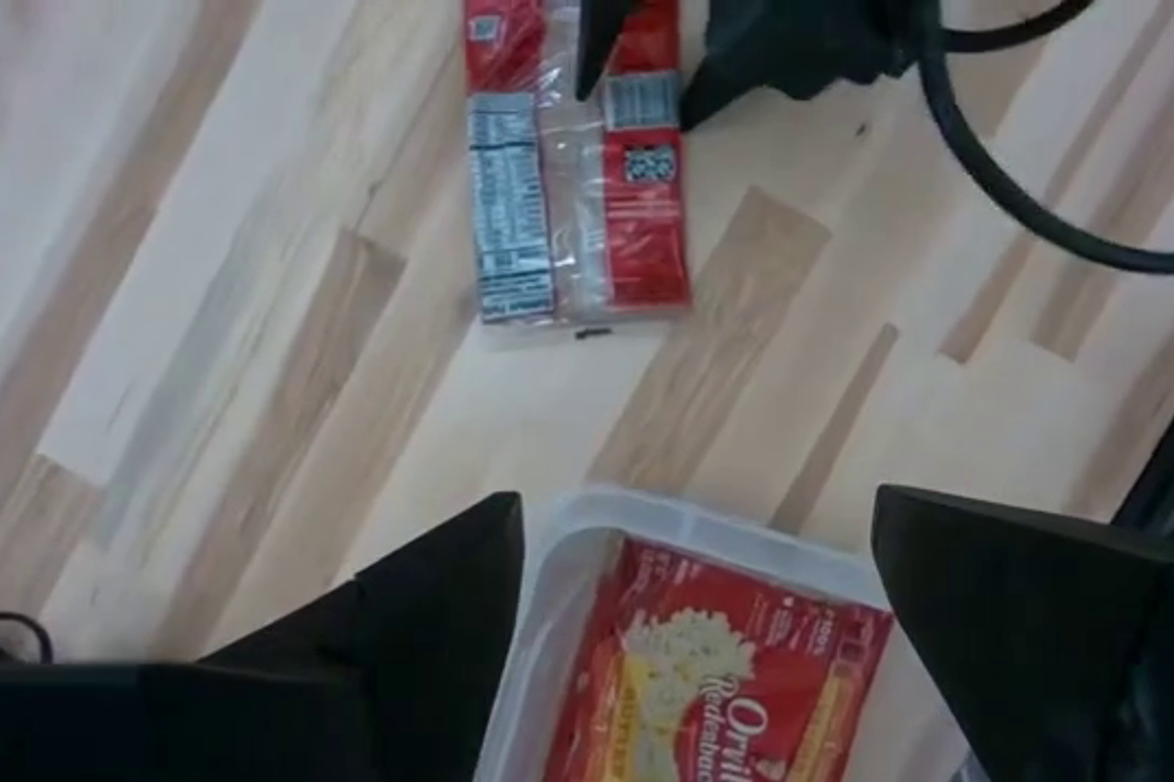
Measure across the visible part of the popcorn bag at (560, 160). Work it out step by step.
Real span ≈ 10.6 cm
Endpoints: (471, 164), (681, 155)
Span in pixels = √((681 - 471)² + (164 - 155)²) = 210 px
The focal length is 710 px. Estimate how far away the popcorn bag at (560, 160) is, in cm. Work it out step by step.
Depth = focal length × real span / span in pixels = 710 × 10.6 / 210 = 35.8 cm
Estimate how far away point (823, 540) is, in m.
0.37
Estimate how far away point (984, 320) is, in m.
0.37
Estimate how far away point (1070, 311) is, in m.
0.37
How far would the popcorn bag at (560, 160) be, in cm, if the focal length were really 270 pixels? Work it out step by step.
Depth = focal length × real span / span in pixels = 270 × 10.6 / 210 = 13.6 cm
